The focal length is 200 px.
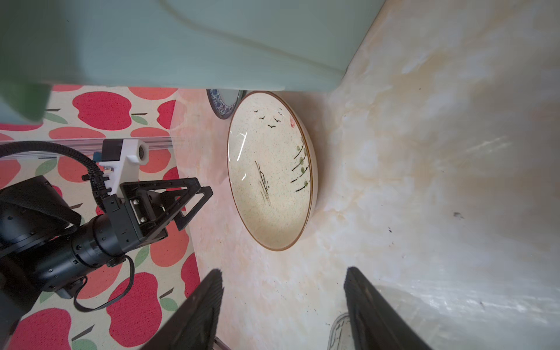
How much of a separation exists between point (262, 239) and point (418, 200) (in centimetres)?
18.2

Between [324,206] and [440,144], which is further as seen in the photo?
[324,206]

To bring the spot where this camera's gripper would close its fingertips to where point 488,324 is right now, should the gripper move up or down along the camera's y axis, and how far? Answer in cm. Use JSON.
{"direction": "down", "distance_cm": 3.8}

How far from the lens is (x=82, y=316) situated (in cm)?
54.9

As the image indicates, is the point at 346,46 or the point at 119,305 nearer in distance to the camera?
the point at 346,46

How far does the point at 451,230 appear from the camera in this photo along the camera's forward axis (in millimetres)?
125

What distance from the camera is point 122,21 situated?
0.218 feet

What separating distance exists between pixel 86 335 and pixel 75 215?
558 mm

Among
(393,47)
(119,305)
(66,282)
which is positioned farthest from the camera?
(119,305)

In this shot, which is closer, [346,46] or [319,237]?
[346,46]

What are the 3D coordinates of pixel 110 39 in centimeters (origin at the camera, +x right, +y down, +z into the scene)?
(-6.0, -4.2, 6.8)

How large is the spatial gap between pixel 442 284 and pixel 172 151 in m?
0.950

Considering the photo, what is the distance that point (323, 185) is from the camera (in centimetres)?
20.1

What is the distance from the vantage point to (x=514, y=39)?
9.6cm

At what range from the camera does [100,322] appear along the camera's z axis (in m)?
0.563

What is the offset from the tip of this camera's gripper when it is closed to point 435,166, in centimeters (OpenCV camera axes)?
(10.0, -5.1, 3.3)

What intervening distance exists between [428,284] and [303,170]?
5.41 inches

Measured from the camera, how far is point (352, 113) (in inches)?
6.57

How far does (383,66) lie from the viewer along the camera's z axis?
14.4cm

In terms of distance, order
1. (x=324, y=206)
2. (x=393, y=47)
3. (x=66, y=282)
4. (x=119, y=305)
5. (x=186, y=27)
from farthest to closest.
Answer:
(x=119, y=305) > (x=66, y=282) > (x=324, y=206) > (x=393, y=47) > (x=186, y=27)

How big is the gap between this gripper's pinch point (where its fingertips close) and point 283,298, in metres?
0.231

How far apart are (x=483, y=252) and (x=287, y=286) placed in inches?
8.85

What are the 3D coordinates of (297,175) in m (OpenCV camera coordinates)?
(0.017, 0.009, 0.231)

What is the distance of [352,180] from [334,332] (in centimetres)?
14.4

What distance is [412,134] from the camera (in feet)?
0.442

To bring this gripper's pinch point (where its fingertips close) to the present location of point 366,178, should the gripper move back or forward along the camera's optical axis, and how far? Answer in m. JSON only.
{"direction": "forward", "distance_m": 0.070}

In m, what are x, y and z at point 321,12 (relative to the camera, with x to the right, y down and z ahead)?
(0.022, -0.082, 0.110)
